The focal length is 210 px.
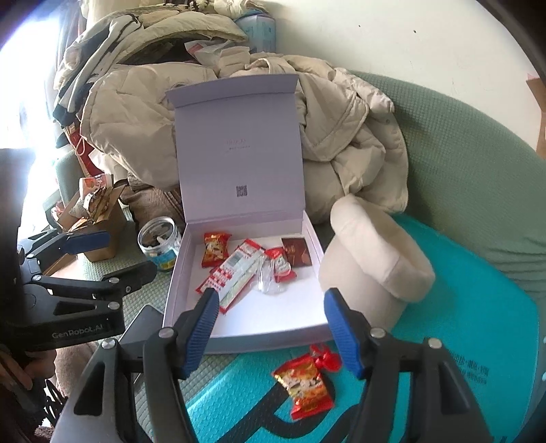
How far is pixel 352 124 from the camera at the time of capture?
377 millimetres

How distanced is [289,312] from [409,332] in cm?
19.1

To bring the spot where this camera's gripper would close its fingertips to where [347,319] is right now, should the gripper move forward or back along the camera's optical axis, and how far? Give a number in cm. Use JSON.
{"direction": "back", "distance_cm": 4.3}

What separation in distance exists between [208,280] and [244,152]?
22.1 cm

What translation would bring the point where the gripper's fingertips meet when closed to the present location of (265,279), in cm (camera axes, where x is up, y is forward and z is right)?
(-3.2, 19.3, -0.9)

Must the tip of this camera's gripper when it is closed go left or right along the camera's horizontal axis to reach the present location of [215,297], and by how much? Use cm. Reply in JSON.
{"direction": "left", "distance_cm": 3.2}

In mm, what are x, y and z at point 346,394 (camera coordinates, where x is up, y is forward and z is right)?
(-198, 194, 95)

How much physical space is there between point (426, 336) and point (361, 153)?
13.95 inches

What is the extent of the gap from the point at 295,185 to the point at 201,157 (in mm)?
174

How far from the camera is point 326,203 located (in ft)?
1.266

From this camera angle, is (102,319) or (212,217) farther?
(212,217)

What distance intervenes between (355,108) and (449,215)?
34.0 cm

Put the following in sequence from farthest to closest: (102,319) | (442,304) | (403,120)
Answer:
(403,120) > (442,304) > (102,319)

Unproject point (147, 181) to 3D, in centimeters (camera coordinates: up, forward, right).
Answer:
(10.0, 33.1, -22.9)

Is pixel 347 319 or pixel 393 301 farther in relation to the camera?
pixel 393 301

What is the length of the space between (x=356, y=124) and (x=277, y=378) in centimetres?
47.2

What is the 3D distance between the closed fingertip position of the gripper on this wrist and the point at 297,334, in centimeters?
12.6

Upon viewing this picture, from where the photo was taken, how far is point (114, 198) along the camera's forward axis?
36.5 cm

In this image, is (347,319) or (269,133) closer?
(347,319)

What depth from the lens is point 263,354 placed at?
0.243 m

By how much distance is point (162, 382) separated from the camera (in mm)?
48

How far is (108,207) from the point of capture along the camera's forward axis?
1.109 feet

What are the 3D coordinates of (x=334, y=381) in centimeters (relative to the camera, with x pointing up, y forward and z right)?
(-18.4, 21.0, 8.1)

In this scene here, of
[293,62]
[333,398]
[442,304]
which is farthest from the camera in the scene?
[293,62]

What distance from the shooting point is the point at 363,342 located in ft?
0.229

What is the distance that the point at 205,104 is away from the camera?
1.009 ft

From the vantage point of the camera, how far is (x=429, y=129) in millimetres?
321
